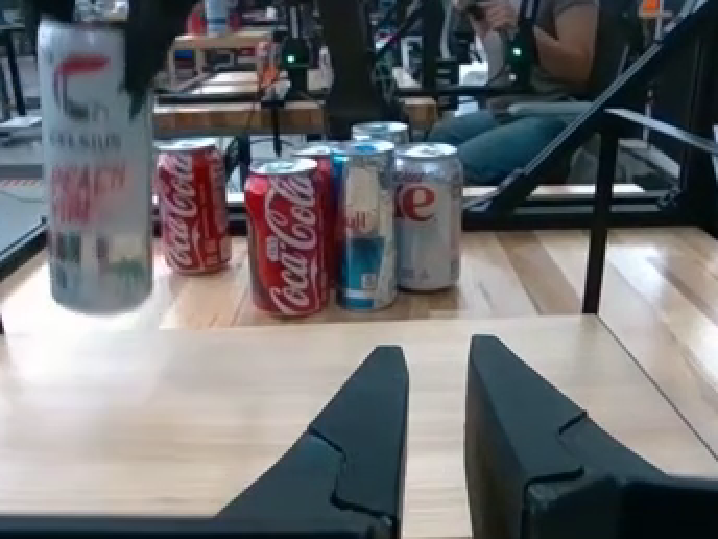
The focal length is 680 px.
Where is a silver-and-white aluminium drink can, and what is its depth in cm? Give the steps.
Location: (99, 132)
Opposite edges: (92, 25), (107, 311)
Apparent size = √((107 - 92)² + (311 - 25)²) = 286 px
Actual size ≈ 15.6 cm
Depth = focal length · actual size / apparent size = 680 · 15.6 / 286 = 37.1 cm
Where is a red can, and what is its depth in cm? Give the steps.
Location: (190, 172)
Opposite edges: (187, 141), (198, 272)
Apparent size = √((198 - 187)² + (272 - 141)²) = 131 px
Actual size ≈ 12.7 cm
Depth = focal length · actual size / apparent size = 680 · 12.7 / 131 = 65.9 cm
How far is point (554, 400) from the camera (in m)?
0.082
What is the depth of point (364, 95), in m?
0.671
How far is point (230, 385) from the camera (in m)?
0.385
